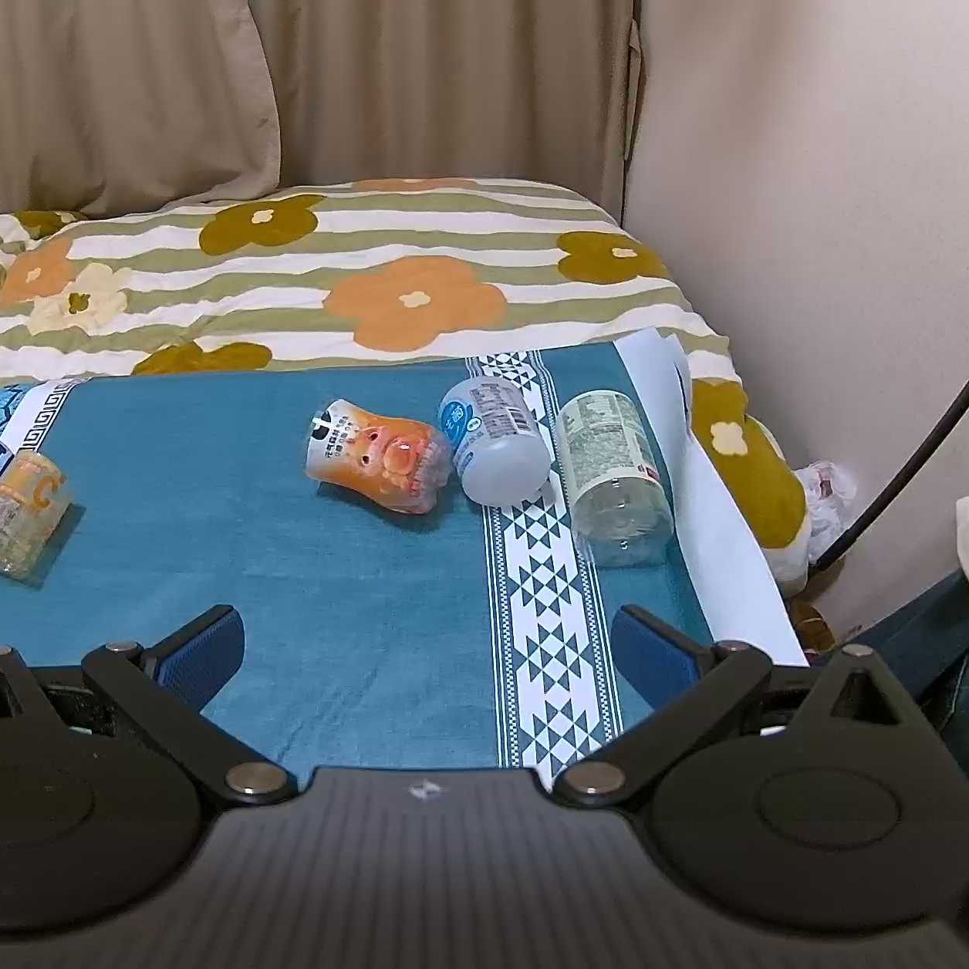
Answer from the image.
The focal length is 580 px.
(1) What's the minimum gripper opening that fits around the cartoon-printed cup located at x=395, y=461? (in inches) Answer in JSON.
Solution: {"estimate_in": 2.1}
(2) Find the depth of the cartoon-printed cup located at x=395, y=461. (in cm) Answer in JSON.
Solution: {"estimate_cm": 35.5}
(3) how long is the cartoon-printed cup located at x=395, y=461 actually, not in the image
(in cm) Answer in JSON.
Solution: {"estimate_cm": 9.4}
